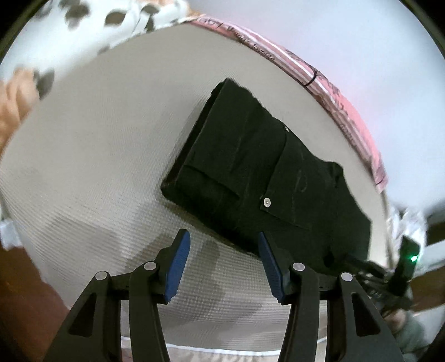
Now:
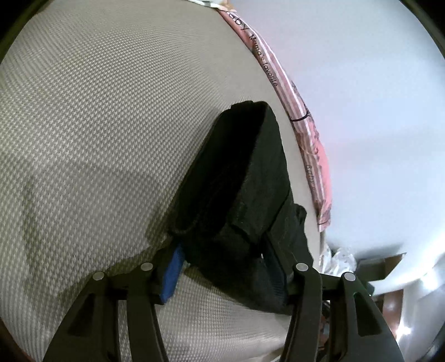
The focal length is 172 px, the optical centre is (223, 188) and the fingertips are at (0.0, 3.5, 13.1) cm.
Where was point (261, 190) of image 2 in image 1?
[222, 138]
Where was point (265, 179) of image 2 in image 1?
[227, 128]
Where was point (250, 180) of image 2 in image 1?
[205, 132]
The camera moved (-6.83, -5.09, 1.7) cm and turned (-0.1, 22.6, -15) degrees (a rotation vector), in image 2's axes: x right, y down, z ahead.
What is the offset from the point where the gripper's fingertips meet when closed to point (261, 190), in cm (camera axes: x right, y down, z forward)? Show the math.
In image 1: (222, 138)
Lens distortion: small
With the camera's turn undone = (222, 138) rotated by (0.1, -22.6, 15) degrees = (166, 126)
Disparity in x = 166 - 261 = -95 px
Pixels from centre = 166 - 223 = -57 px
Depth = (focal length * move right - pixels from centre * move ahead) / disparity = (172 * (-6.83) - (-57) * 1.7) / (-95) = (-1174.76 - (-96.9)) / (-95) = -1077.86 / (-95) = 11.3 cm
Right of the camera = (x - centre x) * depth / focal length = (261 - 223) * 11.3 / 172 = 2.5 cm
Down from the camera = (y - centre y) * depth / focal length = (190 - 188) * 11.3 / 172 = 0.1 cm
From the fingertips = (right, down, depth) - fingertips = (2.5, 0.1, 11.3) - (0.0, 3.5, 13.1) = (2.5, -3.4, -1.8) cm
Between the fingers? no
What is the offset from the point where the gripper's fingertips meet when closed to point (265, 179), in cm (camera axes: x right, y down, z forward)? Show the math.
In image 1: (227, 128)
Lens distortion: small
With the camera's turn undone = (227, 128) rotated by (0.1, -22.6, 15) degrees = (174, 119)
Disparity in x = 174 - 265 = -91 px
Pixels from centre = 174 - 223 = -49 px
Depth = (focal length * move right - pixels from centre * move ahead) / disparity = (172 * (-6.83) - (-49) * 1.7) / (-91) = (-1174.76 - (-83.3)) / (-91) = -1091.46 / (-91) = 12.0 cm
Right of the camera = (x - centre x) * depth / focal length = (265 - 223) * 12.0 / 172 = 2.9 cm
Down from the camera = (y - centre y) * depth / focal length = (179 - 188) * 12.0 / 172 = -0.6 cm
From the fingertips = (right, down, depth) - fingertips = (2.9, -0.6, 12.0) - (0.0, 3.5, 13.1) = (2.9, -4.1, -1.1) cm
Between the fingers? no
